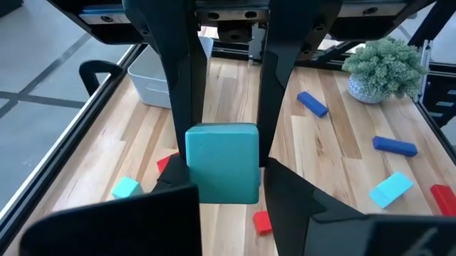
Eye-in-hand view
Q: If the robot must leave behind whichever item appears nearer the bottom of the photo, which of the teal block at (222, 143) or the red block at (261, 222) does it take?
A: the teal block
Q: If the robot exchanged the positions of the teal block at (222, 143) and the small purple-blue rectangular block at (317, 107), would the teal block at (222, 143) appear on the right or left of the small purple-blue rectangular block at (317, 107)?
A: right
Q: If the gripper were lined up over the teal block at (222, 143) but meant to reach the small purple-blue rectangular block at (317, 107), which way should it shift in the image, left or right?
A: right
